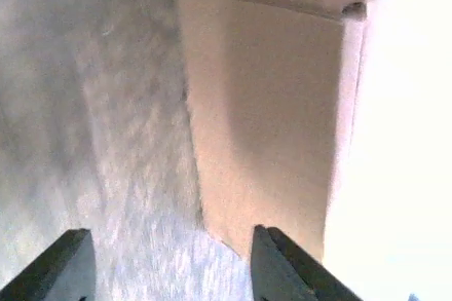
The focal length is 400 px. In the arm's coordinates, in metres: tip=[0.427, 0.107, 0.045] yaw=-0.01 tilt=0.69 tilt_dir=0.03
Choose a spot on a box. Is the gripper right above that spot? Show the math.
Box: pixel (338, 44)
Spot straight below the gripper: (105, 191)
Offset right in the picture ≈ 0.022 m
Offset up in the picture ≈ 0.050 m
Picture right, in the arm's axes = (cos(yaw), sin(yaw)) = (cos(-0.01), sin(-0.01)) = (1.000, -0.010)
Picture up, in the arm's axes = (-sin(yaw), cos(yaw)) = (0.010, 1.000)
Move = offset right · picture right + offset up · picture up = 0.022 · (1.000, -0.010) + 0.050 · (0.010, 1.000) = (0.022, 0.050) m
Goal = tip + move = (0.427, 0.107) + (0.022, 0.050) = (0.449, 0.157) m
Length of the move = √(0.022² + 0.050²) = 0.055 m
Lined up (within 0.02 m)? 0.055 ≥ 0.02, so no
